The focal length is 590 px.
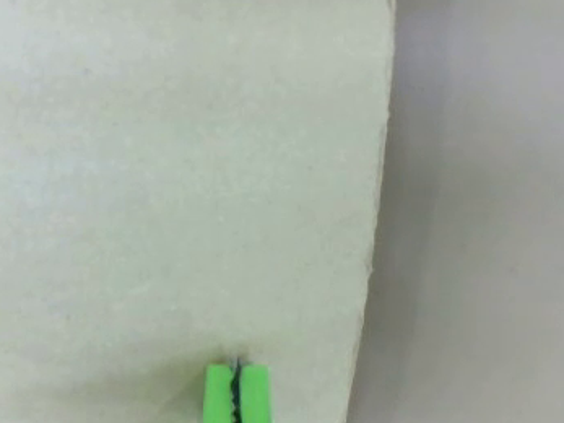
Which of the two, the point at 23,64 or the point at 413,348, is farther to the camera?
the point at 413,348

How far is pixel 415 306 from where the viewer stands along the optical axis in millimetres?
209

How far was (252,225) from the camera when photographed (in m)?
0.120

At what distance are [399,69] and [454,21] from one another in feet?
0.082

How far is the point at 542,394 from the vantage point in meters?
0.216

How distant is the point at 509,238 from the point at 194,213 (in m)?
0.131

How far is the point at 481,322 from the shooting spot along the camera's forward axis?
209 millimetres

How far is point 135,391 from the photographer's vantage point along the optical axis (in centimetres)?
12.5

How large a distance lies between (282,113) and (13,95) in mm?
52

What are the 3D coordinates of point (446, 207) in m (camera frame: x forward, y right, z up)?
(0.199, 0.058, 0.002)

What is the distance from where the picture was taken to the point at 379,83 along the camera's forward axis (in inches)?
4.58

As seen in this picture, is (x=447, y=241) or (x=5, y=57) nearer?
(x=5, y=57)

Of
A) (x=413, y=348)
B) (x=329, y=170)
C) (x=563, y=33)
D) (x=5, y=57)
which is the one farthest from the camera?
(x=413, y=348)

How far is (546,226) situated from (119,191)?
0.155m

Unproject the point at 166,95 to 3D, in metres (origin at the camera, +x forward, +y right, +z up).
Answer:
(0.108, -0.022, 0.022)

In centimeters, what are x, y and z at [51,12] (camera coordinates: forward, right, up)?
(9.7, -4.2, 3.7)

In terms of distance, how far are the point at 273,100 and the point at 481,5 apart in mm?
106

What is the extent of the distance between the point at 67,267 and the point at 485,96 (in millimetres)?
144

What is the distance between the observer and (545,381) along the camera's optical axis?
214 millimetres

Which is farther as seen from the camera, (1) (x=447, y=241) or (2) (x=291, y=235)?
(1) (x=447, y=241)

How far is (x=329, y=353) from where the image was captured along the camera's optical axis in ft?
0.440

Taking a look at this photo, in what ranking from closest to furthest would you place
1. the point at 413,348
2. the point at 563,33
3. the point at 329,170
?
the point at 329,170
the point at 563,33
the point at 413,348

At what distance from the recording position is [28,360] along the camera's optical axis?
0.116 metres
